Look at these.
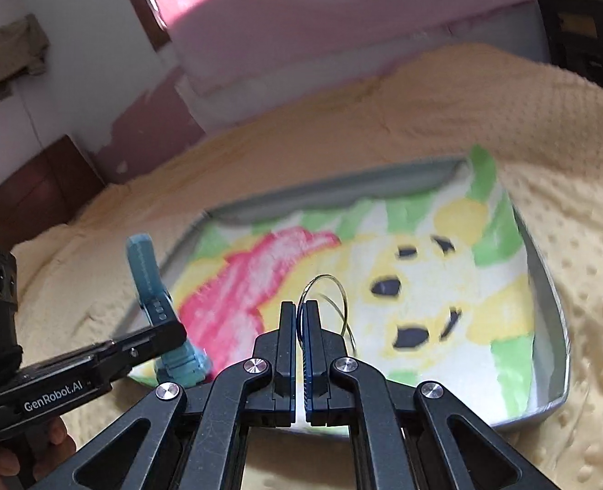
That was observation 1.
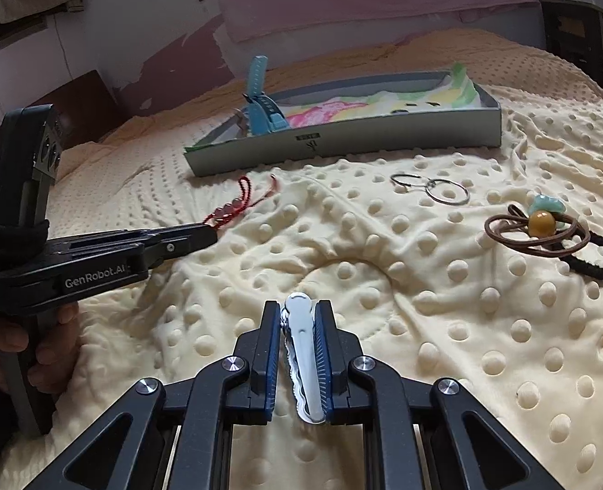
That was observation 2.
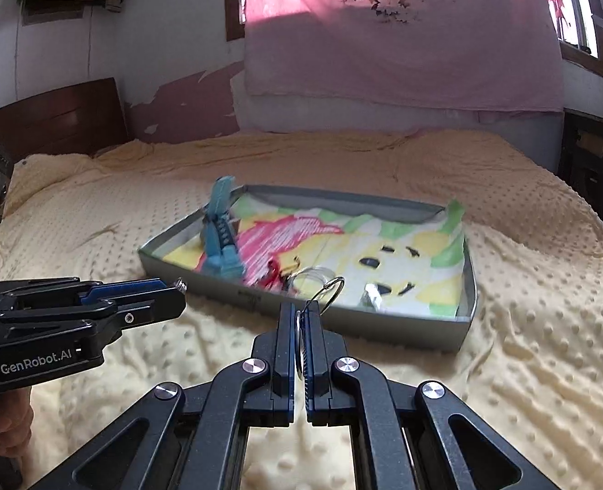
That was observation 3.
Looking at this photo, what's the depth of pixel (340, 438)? around 5.1 in
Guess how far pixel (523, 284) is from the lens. around 8.5 in
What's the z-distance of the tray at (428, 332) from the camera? around 7.2 in
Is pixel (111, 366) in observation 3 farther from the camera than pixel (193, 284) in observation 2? yes
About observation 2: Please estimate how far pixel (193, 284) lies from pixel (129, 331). around 2.6 in
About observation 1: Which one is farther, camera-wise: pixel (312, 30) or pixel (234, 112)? pixel (234, 112)
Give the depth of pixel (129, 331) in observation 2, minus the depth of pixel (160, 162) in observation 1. -43.0 in
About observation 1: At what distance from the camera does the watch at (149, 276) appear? around 6.5 in
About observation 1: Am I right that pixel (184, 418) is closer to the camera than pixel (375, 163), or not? yes
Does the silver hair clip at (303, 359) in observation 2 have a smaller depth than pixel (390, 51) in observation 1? yes
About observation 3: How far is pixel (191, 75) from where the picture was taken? around 45.7 in
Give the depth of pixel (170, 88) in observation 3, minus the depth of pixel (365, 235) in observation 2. 42.8 in
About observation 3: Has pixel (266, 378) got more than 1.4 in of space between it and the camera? yes
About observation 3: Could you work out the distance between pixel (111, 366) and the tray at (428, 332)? around 10.1 in
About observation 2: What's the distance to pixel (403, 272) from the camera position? around 5.1 in
